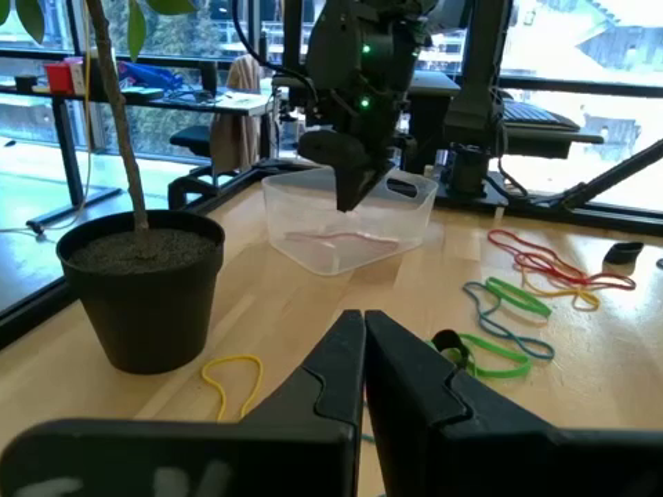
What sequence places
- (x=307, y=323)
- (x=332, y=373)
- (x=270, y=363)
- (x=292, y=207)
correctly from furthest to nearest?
(x=292, y=207), (x=307, y=323), (x=270, y=363), (x=332, y=373)

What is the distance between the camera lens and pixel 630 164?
649mm

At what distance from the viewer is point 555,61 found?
2.78 metres

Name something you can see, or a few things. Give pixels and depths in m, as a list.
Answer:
- bin (344, 227): 0.516 m

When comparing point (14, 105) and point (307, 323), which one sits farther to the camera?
point (14, 105)

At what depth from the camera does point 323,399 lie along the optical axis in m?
0.06

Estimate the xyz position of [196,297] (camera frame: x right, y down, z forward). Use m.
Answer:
(-0.099, 0.036, 0.323)

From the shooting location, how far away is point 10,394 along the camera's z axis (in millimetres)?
306

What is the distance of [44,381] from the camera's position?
12.58 inches

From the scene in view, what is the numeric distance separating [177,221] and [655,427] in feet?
1.31

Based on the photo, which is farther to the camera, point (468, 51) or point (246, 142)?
point (246, 142)

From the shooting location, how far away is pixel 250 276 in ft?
1.59

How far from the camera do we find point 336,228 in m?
0.51

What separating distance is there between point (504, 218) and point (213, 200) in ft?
1.46

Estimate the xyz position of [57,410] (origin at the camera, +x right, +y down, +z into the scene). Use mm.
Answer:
(-190, 112, 296)

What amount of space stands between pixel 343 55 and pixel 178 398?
319 mm

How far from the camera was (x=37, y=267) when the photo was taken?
221.8 cm

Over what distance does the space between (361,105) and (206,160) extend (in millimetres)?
3508
